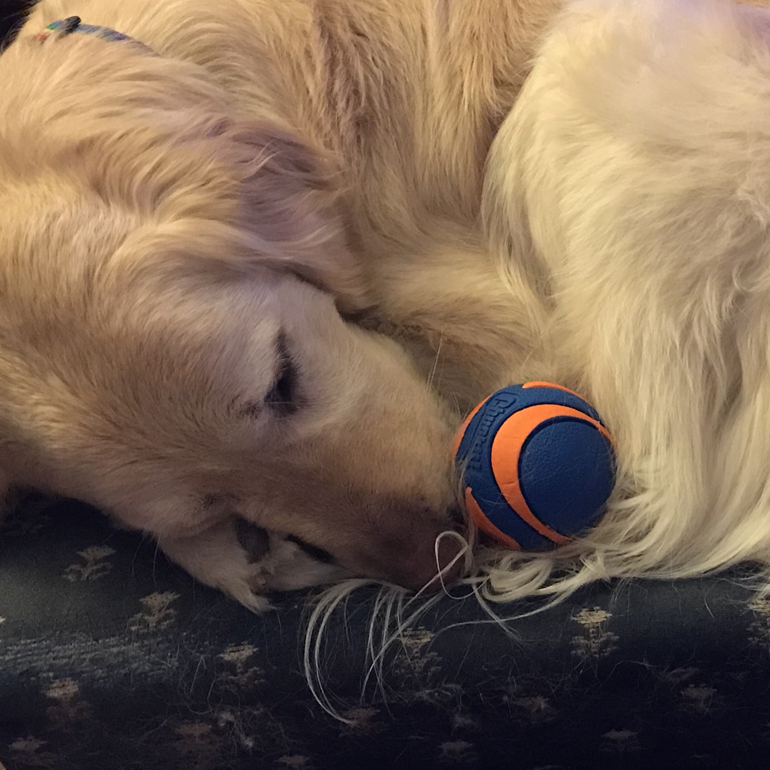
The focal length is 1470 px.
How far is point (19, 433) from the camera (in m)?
0.559
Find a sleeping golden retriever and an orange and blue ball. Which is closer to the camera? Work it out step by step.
Sleeping golden retriever: pixel (540, 219), depth: about 64.3 cm
Orange and blue ball: pixel (533, 466), depth: about 58.2 cm
Comparison: 58.2 < 64.3
Closer: orange and blue ball
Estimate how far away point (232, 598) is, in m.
0.581
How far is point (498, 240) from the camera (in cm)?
66.9
